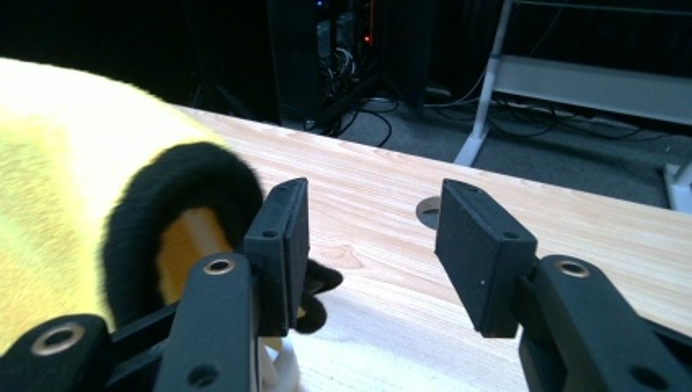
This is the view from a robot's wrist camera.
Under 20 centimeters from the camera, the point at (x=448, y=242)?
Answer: yes
